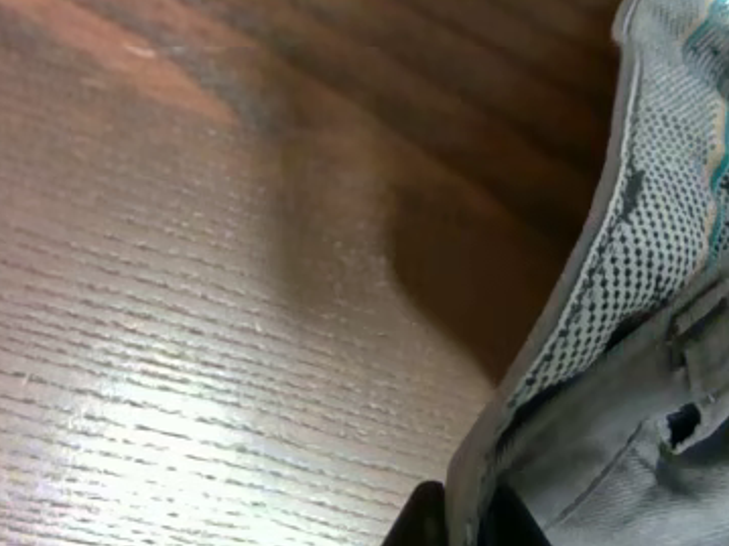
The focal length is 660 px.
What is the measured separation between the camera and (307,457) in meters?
0.18

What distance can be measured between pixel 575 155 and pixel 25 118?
13.6 cm

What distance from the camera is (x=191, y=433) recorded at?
0.581ft

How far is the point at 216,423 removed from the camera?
17.7 centimetres

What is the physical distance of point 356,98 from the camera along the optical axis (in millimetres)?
170

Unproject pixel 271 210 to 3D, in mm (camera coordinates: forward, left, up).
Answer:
(172, 23, 16)

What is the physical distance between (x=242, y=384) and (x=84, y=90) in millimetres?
80

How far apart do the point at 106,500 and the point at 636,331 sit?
0.14 meters

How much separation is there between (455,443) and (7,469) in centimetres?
11.3

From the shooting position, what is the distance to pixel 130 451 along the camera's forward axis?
176 mm

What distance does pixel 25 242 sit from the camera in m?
0.17

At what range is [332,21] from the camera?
167mm

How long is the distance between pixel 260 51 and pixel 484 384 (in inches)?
4.13

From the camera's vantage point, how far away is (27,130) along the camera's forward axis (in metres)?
0.16

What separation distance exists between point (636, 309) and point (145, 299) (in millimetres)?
120

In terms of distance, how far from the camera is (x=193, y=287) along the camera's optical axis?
17.2 cm

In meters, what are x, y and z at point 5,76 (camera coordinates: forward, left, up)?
(0.163, 0.080, 0.044)

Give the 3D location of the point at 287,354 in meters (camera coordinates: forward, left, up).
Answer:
(0.177, 0.019, -0.021)
